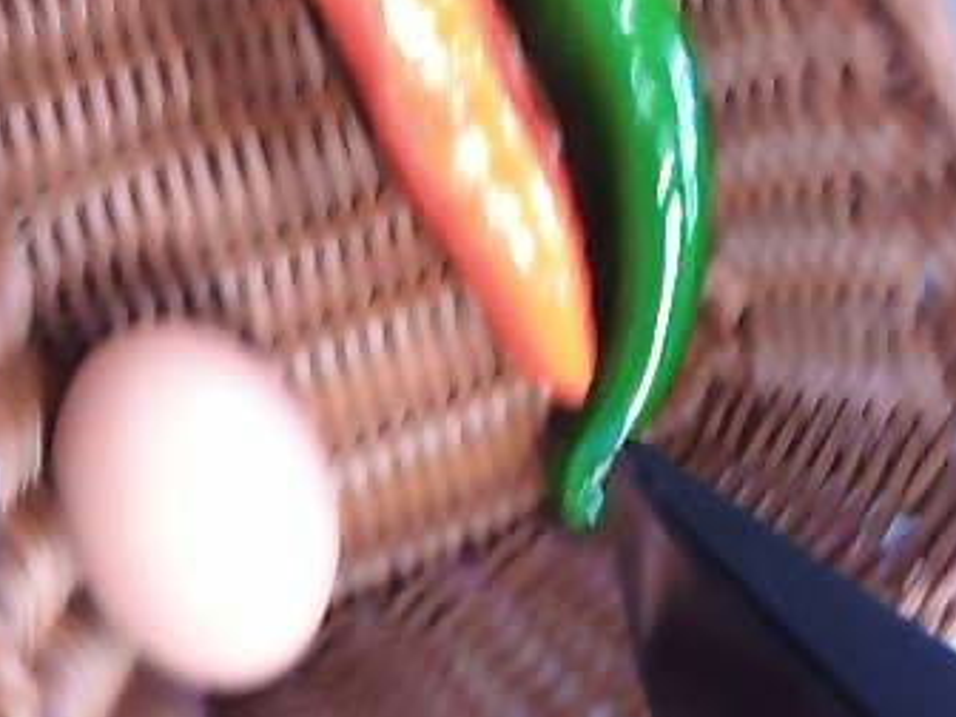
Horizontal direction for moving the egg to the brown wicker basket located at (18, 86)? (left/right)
left

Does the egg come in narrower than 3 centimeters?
nope

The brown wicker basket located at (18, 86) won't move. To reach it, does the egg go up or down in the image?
up

